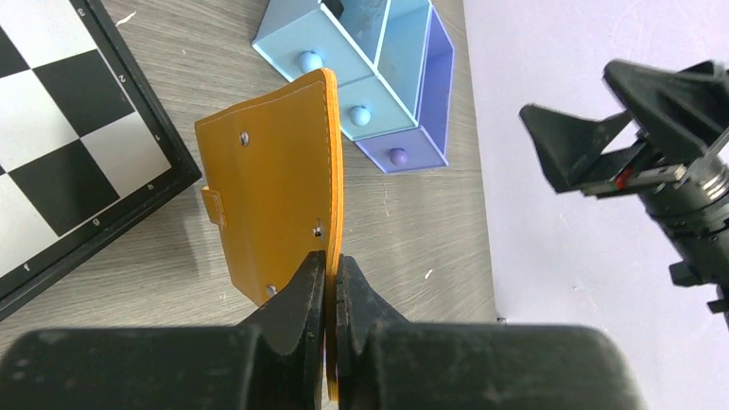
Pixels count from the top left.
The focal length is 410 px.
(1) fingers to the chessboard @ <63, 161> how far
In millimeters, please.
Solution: 140
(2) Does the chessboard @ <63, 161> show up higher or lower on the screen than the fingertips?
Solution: higher
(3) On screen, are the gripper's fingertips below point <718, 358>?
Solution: no
